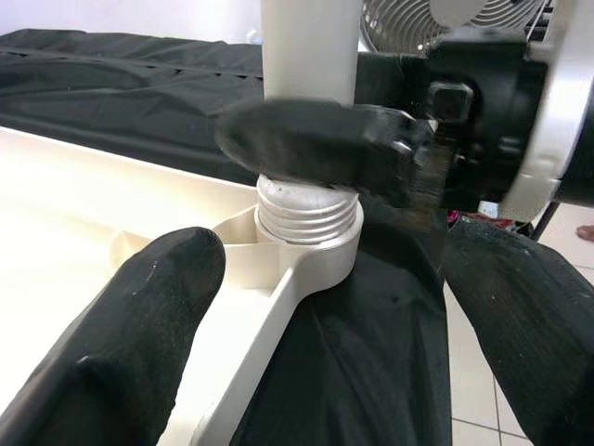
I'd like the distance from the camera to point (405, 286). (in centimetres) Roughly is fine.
20 centimetres.
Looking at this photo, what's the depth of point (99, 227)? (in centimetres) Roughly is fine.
21 centimetres.
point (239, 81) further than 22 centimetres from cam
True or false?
True.
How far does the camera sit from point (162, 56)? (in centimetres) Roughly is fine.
46 centimetres.
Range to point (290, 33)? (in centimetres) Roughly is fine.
12 centimetres.
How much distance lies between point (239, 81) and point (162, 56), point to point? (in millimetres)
132 millimetres.
